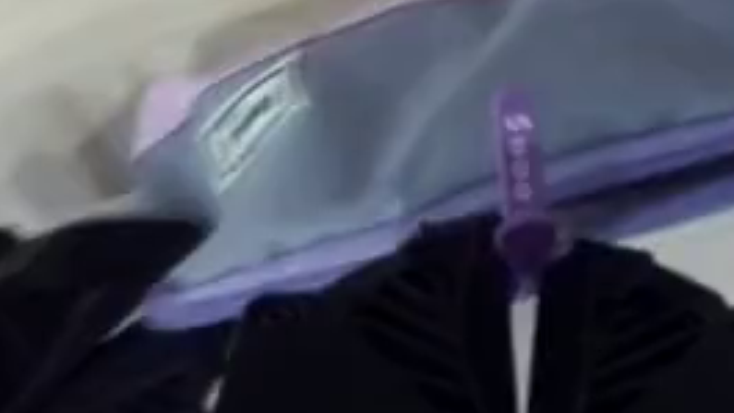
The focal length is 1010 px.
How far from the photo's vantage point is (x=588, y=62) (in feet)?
0.759

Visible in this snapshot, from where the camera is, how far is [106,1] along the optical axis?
14.35 inches

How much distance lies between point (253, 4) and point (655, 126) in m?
0.169

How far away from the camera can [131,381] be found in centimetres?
30.0

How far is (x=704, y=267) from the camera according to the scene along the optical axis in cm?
34.4

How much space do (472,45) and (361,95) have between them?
33mm

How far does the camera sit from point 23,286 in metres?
0.299

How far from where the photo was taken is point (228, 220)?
28.9cm

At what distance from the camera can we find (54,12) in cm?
37.4

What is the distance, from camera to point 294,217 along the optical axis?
0.267 meters

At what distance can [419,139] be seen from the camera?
9.76 inches

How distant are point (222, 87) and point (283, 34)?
5.0 centimetres

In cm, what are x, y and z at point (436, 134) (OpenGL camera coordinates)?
(1.7, 1.7, -24.5)

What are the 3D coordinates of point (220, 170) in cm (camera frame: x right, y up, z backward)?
(-4.1, 1.1, -29.9)

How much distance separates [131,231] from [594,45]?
145 millimetres

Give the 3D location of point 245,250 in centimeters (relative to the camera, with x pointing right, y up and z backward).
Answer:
(-3.2, -1.2, -28.0)
